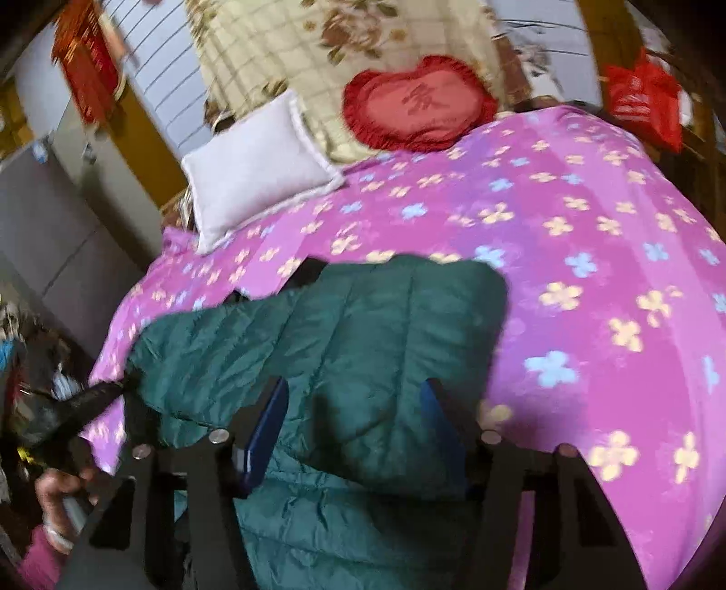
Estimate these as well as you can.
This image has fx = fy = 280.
Query: Estimate the distance from the camera to the point at [322, 274].
Result: 31.2 cm.
Query: Estimate the distance from the camera to the point at [375, 415].
Result: 14.9 cm.
Query: Estimate the distance from the camera to the point at [125, 324].
Result: 59.3 cm.
Query: Estimate the distance from the camera to the point at [449, 182].
Result: 41.4 cm.
Query: Estimate the distance from the camera to the point at [401, 256].
Result: 27.2 cm.
Query: Estimate the distance from the camera to the point at [473, 97].
Result: 55.8 cm.
Query: Could you tell me how far apart the point at [375, 415] and the point at [322, 274] really are?
Result: 19.6 cm.
